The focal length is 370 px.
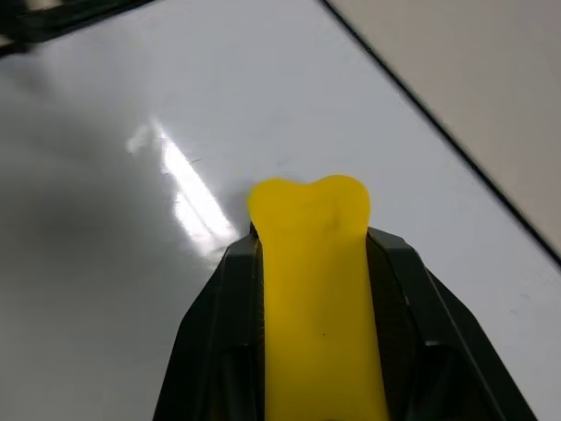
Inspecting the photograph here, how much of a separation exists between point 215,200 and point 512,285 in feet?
0.333

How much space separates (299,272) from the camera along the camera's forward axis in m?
0.088

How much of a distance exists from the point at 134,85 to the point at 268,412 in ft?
0.362

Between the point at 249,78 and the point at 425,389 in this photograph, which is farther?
the point at 249,78

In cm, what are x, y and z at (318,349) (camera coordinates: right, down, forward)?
(0.8, 3.0, 7.8)

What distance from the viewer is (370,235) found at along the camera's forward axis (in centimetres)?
9.2

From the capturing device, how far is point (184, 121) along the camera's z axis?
0.125 metres

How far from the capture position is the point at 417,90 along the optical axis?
5.82 inches

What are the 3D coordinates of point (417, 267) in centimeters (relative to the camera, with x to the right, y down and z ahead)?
(2.8, 1.2, 7.5)

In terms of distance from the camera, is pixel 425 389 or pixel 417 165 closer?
pixel 425 389

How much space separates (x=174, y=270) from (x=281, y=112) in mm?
67

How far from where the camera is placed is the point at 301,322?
0.081 meters

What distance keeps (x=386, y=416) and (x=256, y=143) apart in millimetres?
90

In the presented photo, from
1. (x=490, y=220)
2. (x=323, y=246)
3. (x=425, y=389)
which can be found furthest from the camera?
(x=490, y=220)

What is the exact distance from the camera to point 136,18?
13.4cm

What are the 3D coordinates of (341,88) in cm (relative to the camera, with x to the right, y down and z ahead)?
(2.3, -4.7, 14.1)

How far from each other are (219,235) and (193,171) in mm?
23

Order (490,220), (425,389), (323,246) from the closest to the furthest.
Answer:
(425,389), (323,246), (490,220)

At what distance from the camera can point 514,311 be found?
0.383 feet

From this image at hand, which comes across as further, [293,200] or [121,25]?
[121,25]

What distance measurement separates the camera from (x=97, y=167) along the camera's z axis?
0.374ft

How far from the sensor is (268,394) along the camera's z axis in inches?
2.90

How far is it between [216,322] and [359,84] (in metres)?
0.114
